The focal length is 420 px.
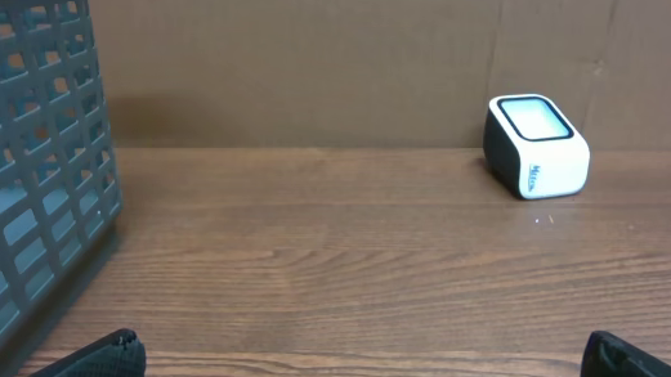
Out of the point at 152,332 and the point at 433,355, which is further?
the point at 152,332

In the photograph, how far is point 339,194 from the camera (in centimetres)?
49.6

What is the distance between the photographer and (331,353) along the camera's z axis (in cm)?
29.3

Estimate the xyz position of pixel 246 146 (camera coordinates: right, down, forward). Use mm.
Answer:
(-135, -64, 653)

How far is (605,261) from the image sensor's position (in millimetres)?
368

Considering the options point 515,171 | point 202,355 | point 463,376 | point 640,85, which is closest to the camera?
point 463,376

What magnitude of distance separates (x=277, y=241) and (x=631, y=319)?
0.312 metres

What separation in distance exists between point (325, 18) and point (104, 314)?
42.1 centimetres

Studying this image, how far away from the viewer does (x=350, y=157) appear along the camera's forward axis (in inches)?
23.19

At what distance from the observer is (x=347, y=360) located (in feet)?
0.938

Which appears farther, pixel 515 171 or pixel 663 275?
pixel 515 171

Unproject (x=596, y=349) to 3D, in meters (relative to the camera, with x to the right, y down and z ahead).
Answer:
(0.054, 0.033, 0.082)

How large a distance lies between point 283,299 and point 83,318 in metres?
0.156

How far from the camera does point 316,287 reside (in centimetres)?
35.5

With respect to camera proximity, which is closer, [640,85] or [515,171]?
[515,171]

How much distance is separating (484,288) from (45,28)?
14.84 inches

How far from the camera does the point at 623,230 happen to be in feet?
1.346

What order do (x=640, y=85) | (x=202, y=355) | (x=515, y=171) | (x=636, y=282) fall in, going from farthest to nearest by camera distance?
1. (x=640, y=85)
2. (x=515, y=171)
3. (x=636, y=282)
4. (x=202, y=355)

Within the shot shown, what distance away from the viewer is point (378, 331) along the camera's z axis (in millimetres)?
308

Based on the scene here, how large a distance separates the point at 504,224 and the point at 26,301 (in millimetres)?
409

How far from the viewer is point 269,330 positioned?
314 millimetres

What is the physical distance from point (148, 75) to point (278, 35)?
198 mm

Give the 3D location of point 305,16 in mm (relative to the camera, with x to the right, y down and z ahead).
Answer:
(-37, -223, 552)
